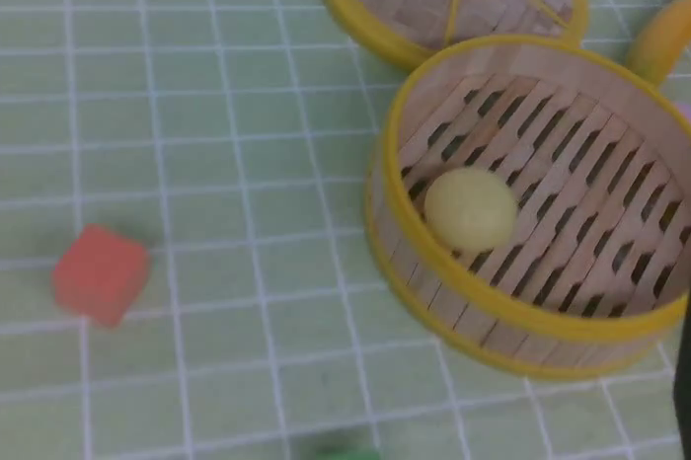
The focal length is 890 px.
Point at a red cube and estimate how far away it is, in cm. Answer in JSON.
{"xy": [103, 266], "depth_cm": 46.8}
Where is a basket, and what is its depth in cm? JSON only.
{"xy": [555, 305], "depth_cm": 53.1}
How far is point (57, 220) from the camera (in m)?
0.518
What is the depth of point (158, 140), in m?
0.571
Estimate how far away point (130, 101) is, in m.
0.585
